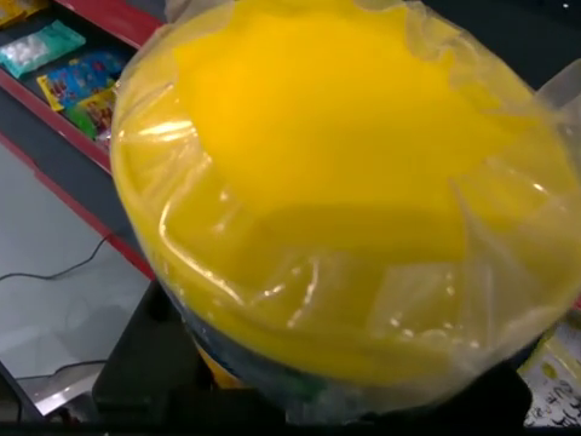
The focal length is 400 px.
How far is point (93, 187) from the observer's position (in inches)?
49.06

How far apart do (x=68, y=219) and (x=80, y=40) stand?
58.1 centimetres

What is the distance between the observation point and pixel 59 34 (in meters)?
1.010

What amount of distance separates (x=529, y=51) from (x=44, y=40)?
3.562 ft

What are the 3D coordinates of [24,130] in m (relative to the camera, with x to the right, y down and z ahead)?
(-0.948, -0.314, 1.341)

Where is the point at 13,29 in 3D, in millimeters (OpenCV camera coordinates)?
(-767, -524, 1039)

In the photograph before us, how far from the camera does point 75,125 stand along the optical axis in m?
0.869

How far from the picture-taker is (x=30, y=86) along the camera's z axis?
92.2 centimetres

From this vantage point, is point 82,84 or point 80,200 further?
point 80,200

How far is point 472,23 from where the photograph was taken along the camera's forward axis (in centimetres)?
47.1

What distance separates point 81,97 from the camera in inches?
35.78

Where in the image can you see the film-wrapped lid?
[354, 182]

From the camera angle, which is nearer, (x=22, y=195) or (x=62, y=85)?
(x=62, y=85)

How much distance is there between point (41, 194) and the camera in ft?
4.335

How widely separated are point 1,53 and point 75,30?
0.646 feet

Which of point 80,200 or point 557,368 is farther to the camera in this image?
point 80,200

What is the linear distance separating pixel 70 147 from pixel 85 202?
0.248 m

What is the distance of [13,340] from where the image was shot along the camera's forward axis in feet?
3.646
